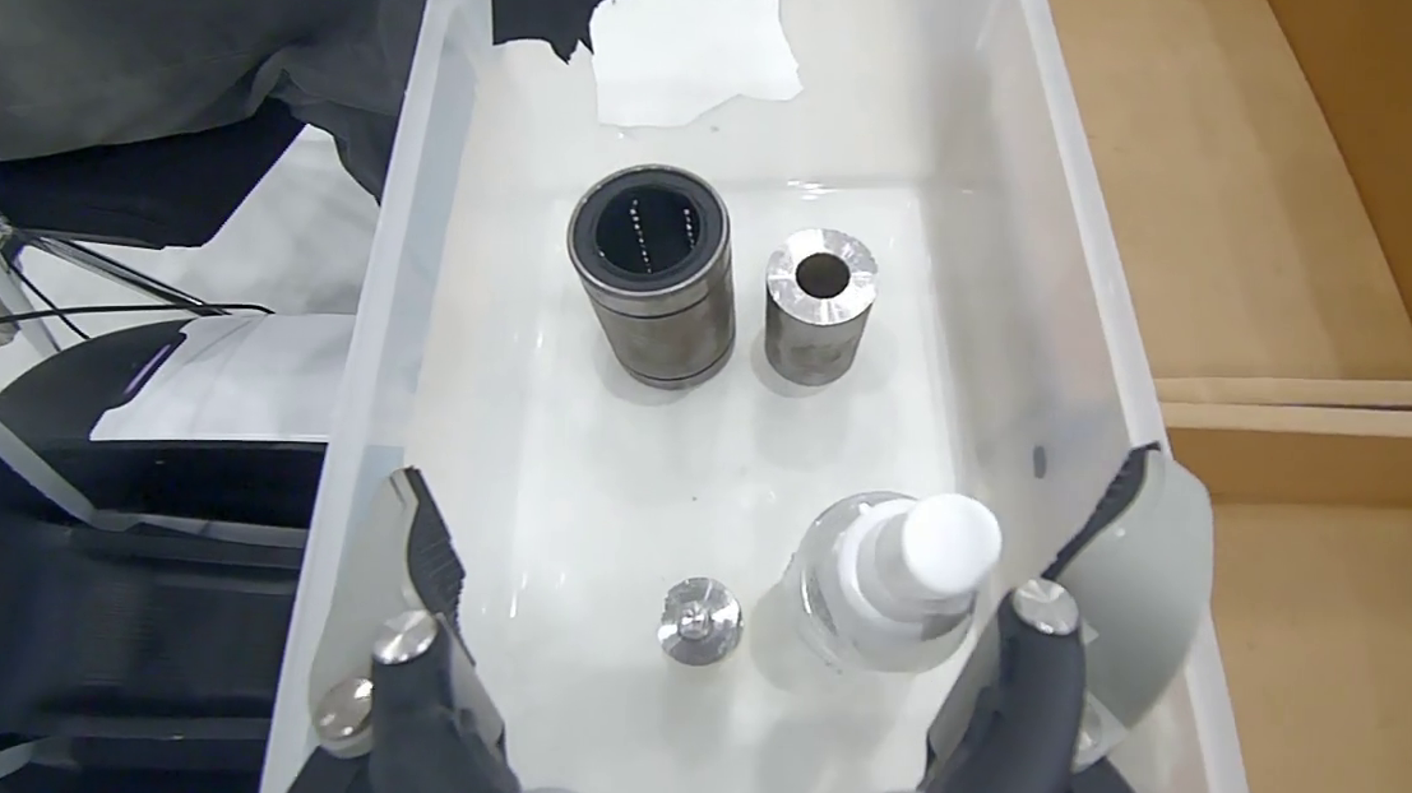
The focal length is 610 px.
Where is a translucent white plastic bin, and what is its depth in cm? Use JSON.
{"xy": [929, 135], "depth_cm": 25.5}
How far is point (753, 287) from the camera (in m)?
0.27
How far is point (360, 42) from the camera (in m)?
0.40
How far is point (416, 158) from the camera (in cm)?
16.9
